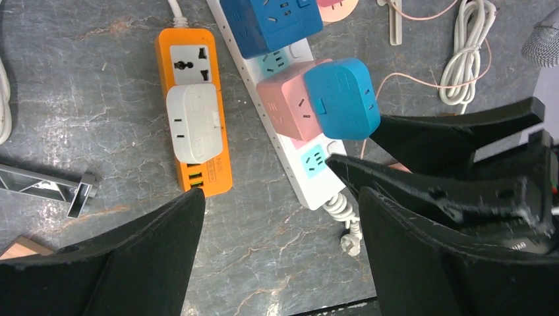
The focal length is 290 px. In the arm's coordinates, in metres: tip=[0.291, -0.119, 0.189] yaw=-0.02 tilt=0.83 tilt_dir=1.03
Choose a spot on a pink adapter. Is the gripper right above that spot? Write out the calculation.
Pink adapter: pixel (282, 90)
Spot straight below the gripper: (214, 157)
Offset right in the image ≈ 0.052 m
Offset up in the image ≈ 0.059 m
Image right, in the arm's axes = (cos(yaw), sin(yaw)) = (cos(-0.02), sin(-0.02)) = (1.000, -0.020)
Image up, in the arm's axes = (-sin(yaw), cos(yaw)) = (0.020, 1.000)
Move = offset right · image right + offset up · image up = 0.052 · (1.000, -0.020) + 0.059 · (0.020, 1.000) = (0.053, 0.058) m
New position = tip + move = (0.291, -0.119) + (0.053, 0.058) = (0.344, -0.061) m
Length of the move = √(0.053² + 0.058²) = 0.079 m
Lined up (within 0.02 m)? 0.079 ≥ 0.02, so no
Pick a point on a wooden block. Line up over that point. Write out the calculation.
Wooden block: pixel (24, 248)
Spot straight below the gripper: (214, 157)
Offset right in the image ≈ -0.152 m
Offset up in the image ≈ -0.071 m
Image right, in the arm's axes = (cos(yaw), sin(yaw)) = (cos(-0.02), sin(-0.02)) = (1.000, -0.020)
Image up, in the arm's axes = (-sin(yaw), cos(yaw)) = (0.020, 1.000)
Move = offset right · image right + offset up · image up = -0.152 · (1.000, -0.020) + (-0.071) · (0.020, 1.000) = (-0.153, -0.068) m
New position = tip + move = (0.291, -0.119) + (-0.153, -0.068) = (0.138, -0.187) m
Length of the move = √((-0.153)² + (-0.068)²) = 0.167 m
Lined up already (within 0.02 m)? 0.167 ≥ 0.02, so no
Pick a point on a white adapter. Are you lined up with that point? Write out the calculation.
White adapter: pixel (192, 108)
Spot straight below the gripper: (214, 157)
Offset right in the image ≈ -0.020 m
Offset up in the image ≈ 0.045 m
Image right, in the arm's axes = (cos(yaw), sin(yaw)) = (cos(-0.02), sin(-0.02)) = (1.000, -0.020)
Image up, in the arm's axes = (-sin(yaw), cos(yaw)) = (0.020, 1.000)
Move = offset right · image right + offset up · image up = -0.020 · (1.000, -0.020) + 0.045 · (0.020, 1.000) = (-0.019, 0.045) m
New position = tip + move = (0.291, -0.119) + (-0.019, 0.045) = (0.272, -0.074) m
Length of the move = √((-0.019)² + 0.045²) = 0.049 m
Lined up (within 0.02 m)? 0.049 ≥ 0.02, so no
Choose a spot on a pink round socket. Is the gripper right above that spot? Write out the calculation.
Pink round socket: pixel (334, 12)
Spot straight below the gripper: (214, 157)
Offset right in the image ≈ 0.150 m
Offset up in the image ≈ 0.149 m
Image right, in the arm's axes = (cos(yaw), sin(yaw)) = (cos(-0.02), sin(-0.02)) = (1.000, -0.020)
Image up, in the arm's axes = (-sin(yaw), cos(yaw)) = (0.020, 1.000)
Move = offset right · image right + offset up · image up = 0.150 · (1.000, -0.020) + 0.149 · (0.020, 1.000) = (0.153, 0.146) m
New position = tip + move = (0.291, -0.119) + (0.153, 0.146) = (0.444, 0.027) m
Length of the move = √(0.153² + 0.146²) = 0.211 m
Lined up (within 0.02 m)? 0.211 ≥ 0.02, so no
